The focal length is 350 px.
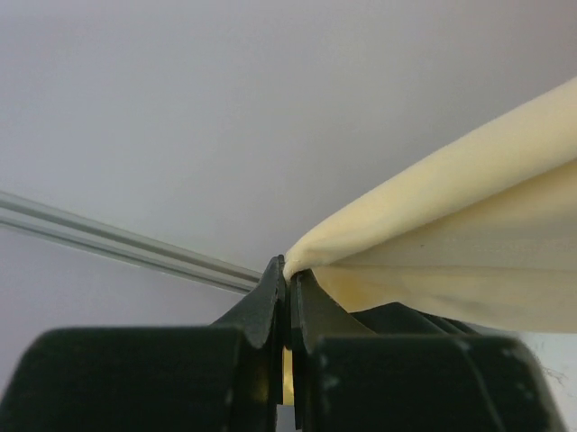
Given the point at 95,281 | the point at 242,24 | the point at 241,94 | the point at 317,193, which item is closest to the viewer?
the point at 242,24

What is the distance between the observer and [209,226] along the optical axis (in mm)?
455

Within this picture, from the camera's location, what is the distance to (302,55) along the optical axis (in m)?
0.27

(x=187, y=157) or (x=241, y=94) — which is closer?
(x=241, y=94)

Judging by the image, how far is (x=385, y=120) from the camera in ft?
1.06

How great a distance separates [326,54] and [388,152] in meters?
0.13

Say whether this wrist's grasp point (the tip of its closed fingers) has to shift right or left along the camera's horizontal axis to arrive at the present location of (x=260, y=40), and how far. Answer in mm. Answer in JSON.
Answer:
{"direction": "left", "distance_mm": 24}

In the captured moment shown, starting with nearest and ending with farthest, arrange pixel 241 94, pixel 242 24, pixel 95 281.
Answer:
pixel 242 24
pixel 241 94
pixel 95 281

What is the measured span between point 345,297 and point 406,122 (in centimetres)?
22.4

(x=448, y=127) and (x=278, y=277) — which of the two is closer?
(x=278, y=277)

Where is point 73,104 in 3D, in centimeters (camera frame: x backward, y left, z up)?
(-30.8, 19.4, 9.9)

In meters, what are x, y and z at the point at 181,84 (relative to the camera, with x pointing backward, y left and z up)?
(-0.293, 0.093, 0.111)

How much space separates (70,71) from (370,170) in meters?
0.29

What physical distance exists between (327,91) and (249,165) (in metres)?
0.12

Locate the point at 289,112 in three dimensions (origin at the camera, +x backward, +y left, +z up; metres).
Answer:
(-0.316, 0.003, 0.094)

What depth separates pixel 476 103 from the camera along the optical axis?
12.24 inches

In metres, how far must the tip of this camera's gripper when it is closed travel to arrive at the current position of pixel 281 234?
0.33

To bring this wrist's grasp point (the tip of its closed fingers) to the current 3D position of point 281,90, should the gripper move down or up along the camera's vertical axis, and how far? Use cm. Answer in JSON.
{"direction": "up", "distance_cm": 12.6}

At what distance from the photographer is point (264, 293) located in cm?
9.9

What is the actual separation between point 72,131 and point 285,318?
1.111ft

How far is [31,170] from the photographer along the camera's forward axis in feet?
1.21

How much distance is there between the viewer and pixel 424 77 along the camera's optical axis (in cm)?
28.9

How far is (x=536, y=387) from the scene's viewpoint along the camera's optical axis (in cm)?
3.0

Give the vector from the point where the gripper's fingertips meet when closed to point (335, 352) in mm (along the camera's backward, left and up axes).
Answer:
(117, -6, 6)

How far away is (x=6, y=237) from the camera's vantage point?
1.328 feet

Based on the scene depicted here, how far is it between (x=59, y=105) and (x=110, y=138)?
0.156ft

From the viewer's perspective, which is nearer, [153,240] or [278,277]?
[278,277]
